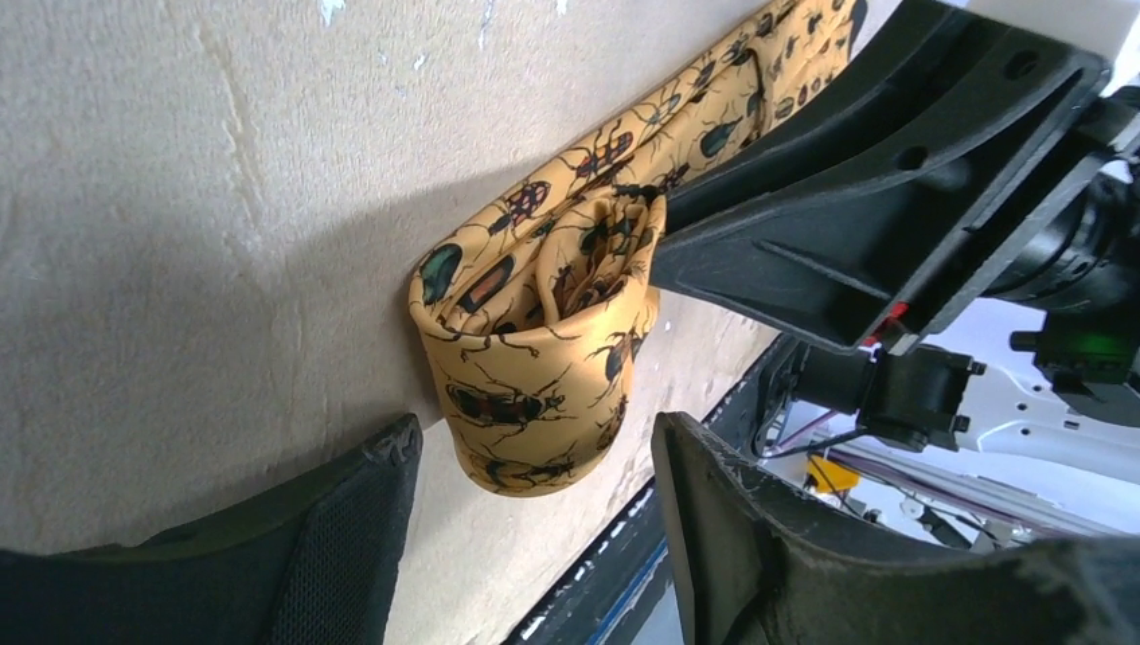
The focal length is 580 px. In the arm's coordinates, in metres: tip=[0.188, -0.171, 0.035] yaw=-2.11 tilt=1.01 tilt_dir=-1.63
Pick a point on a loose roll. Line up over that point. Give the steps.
Loose roll: at (538, 363)
Where the gripper would land: (548, 425)
Gap right in the picture ≈ -0.012 m
Gap up in the picture ≈ 0.026 m
Picture right, in the arm's axes = (cos(yaw), sin(yaw)) = (cos(-2.11), sin(-2.11)) = (-0.513, -0.858)
Picture up, in the arm's axes = (-sin(yaw), cos(yaw)) = (0.858, -0.513)
Move = gap right × picture right + gap up × picture up = -0.012 × (-0.513, -0.858) + 0.026 × (0.858, -0.513) = (0.028, -0.003) m
Target = tip + move = (0.188, -0.171) + (0.028, -0.003) = (0.216, -0.174) m
Length of the move = √(0.028² + (-0.003)²) = 0.028 m
Lined up already (within 0.02 m)? 0.028 ≥ 0.02, so no
